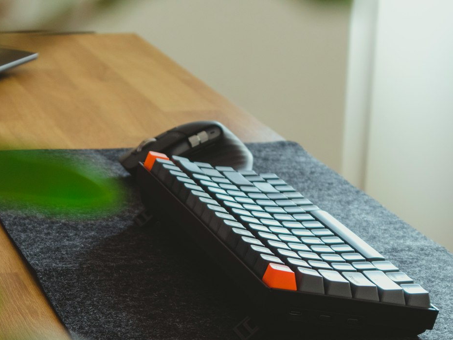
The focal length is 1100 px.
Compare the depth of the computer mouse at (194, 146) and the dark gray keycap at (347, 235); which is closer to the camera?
The nearer one is the dark gray keycap.
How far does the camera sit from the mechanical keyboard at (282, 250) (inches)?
Maybe 28.3 inches.
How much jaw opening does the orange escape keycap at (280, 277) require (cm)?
The orange escape keycap at (280, 277): about 1.6 centimetres.
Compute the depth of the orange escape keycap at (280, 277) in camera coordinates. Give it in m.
The depth is 0.681 metres.
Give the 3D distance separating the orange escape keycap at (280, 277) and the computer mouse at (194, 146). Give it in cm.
They're about 29.6 centimetres apart.
